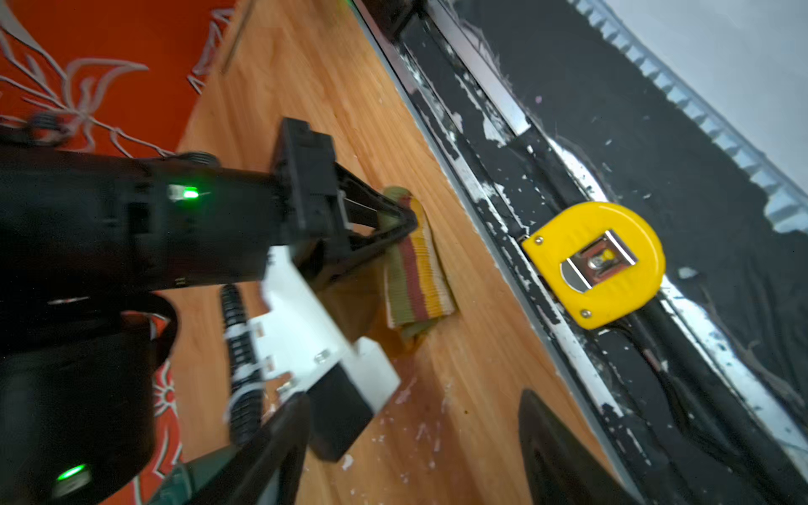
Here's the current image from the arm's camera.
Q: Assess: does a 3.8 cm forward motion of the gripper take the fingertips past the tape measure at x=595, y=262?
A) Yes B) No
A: B
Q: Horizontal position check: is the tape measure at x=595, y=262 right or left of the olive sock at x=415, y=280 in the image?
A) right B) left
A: A
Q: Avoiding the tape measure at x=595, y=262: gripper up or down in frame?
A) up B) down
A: B
